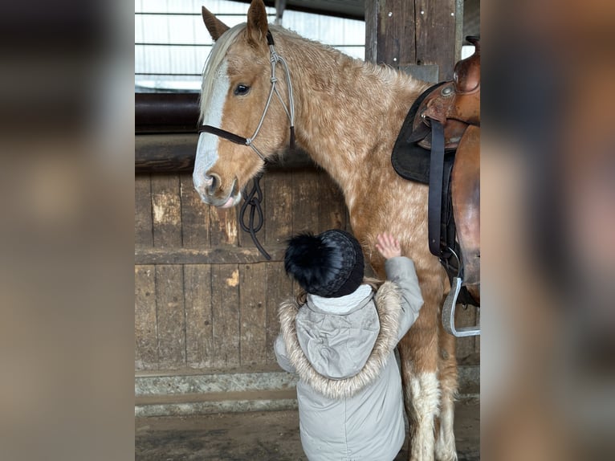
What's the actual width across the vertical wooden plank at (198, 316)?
~0.12 m.
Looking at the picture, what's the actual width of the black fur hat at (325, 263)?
~0.20 m.
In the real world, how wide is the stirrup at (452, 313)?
~0.12 m.
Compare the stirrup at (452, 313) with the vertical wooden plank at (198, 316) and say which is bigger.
The vertical wooden plank.
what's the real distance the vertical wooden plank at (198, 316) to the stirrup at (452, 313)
~1.45 m.
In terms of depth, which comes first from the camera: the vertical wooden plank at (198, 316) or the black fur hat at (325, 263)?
The black fur hat.
